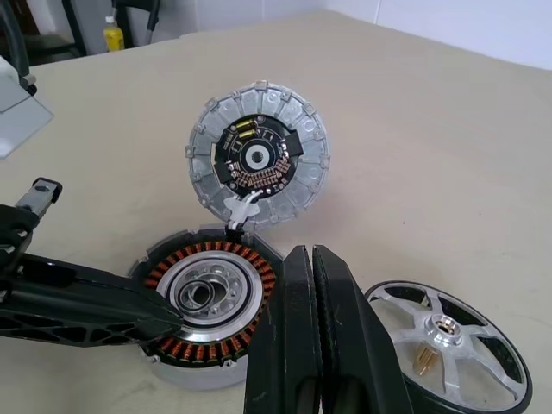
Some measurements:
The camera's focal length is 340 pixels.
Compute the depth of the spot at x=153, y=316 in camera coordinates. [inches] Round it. About 6 inches.
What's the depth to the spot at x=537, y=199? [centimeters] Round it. About 28 centimeters.
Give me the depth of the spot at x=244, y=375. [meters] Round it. About 0.16 meters.
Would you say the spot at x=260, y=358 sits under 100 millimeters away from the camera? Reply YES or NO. YES.
